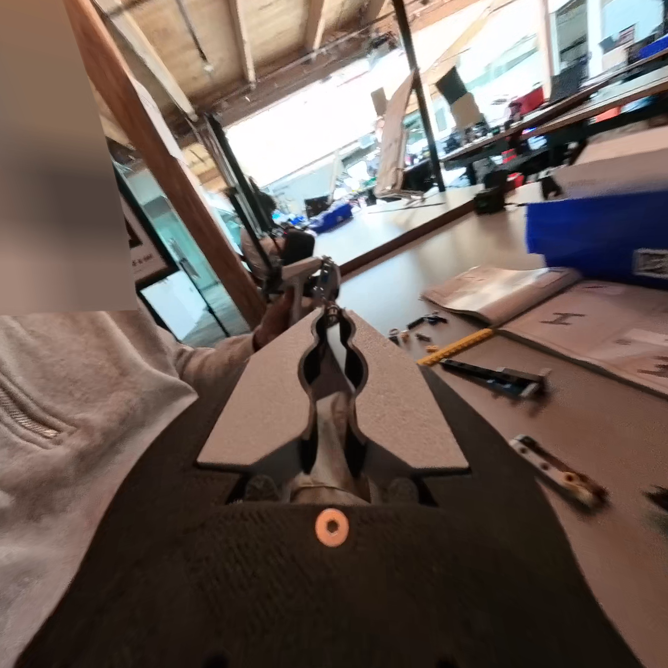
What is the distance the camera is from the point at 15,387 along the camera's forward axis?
0.190 m

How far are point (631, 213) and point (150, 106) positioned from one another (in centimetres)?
220.8

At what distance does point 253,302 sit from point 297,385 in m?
2.037

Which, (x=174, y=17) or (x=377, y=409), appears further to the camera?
(x=174, y=17)

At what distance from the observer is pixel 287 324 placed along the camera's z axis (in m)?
0.339

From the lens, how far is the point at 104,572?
0.048 metres

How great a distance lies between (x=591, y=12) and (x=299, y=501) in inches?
292.01

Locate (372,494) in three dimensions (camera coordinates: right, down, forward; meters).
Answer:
(0.032, 0.134, 0.234)

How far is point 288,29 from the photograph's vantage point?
450.3 cm

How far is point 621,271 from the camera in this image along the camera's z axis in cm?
31.1

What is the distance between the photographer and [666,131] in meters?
0.244

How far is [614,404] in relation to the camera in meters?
0.210

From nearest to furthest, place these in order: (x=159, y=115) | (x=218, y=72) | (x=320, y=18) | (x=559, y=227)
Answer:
1. (x=559, y=227)
2. (x=159, y=115)
3. (x=320, y=18)
4. (x=218, y=72)

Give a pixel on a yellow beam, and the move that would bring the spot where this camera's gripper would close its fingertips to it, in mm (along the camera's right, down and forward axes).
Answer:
[455,347], offset (146, 30, 183)

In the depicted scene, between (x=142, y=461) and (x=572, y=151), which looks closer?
(x=142, y=461)

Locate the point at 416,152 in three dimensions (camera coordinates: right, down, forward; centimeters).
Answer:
(141.4, -311.2, 481.7)

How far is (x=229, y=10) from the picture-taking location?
11.789 ft

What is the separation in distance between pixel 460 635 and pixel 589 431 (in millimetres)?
235
